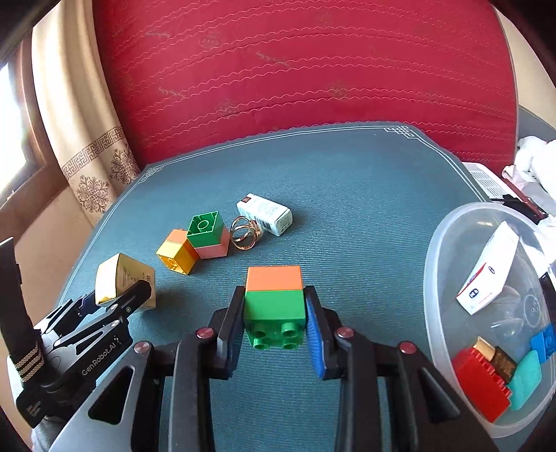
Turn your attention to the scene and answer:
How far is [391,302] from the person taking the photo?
150 millimetres

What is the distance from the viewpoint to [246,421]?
110 millimetres

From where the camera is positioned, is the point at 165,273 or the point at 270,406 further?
the point at 165,273

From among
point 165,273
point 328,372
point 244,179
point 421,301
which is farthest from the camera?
point 244,179

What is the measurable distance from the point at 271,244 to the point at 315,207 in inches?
2.92

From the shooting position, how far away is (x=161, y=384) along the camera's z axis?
60 mm

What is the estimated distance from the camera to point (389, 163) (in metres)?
0.294

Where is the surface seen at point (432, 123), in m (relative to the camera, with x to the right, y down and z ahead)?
(0.503, -0.363, 0.464)

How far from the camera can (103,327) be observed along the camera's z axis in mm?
99

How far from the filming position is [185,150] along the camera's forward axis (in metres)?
0.586

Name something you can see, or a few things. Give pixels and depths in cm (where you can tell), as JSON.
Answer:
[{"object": "teal mat", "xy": [348, 191], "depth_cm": 26.2}, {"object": "clear tub", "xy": [438, 278]}, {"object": "red cushion", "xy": [295, 70], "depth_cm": 43.5}]

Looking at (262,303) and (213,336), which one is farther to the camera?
(262,303)

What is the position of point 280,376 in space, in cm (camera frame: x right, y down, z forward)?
(0.5, 10.0, 13.2)

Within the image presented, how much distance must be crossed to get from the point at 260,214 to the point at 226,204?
0.296ft

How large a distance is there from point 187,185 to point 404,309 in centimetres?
39.1

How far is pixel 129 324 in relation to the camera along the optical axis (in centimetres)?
18.5

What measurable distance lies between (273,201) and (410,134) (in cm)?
37.6

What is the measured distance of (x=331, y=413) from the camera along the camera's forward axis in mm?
104
